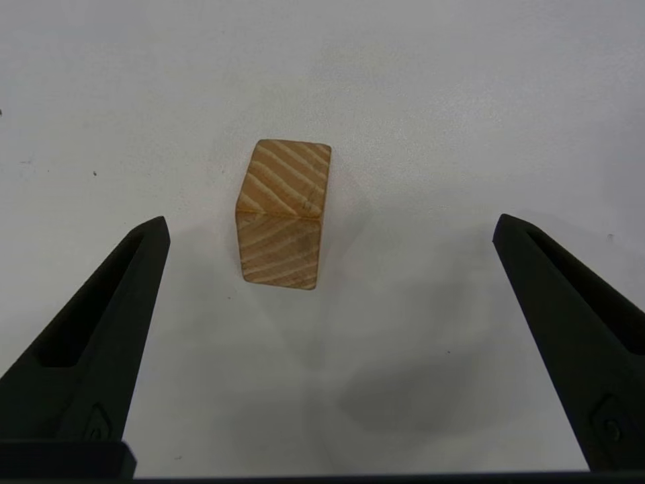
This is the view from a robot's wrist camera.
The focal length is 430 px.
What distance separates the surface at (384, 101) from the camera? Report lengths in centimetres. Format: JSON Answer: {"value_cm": 14.3}
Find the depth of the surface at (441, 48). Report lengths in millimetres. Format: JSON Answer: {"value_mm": 142}
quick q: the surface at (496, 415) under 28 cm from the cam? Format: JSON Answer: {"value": true}
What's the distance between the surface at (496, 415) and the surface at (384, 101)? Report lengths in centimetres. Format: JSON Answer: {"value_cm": 11.2}
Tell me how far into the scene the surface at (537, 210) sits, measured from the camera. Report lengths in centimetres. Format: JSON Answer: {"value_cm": 14.4}
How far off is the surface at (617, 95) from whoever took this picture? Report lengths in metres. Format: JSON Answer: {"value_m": 0.142}
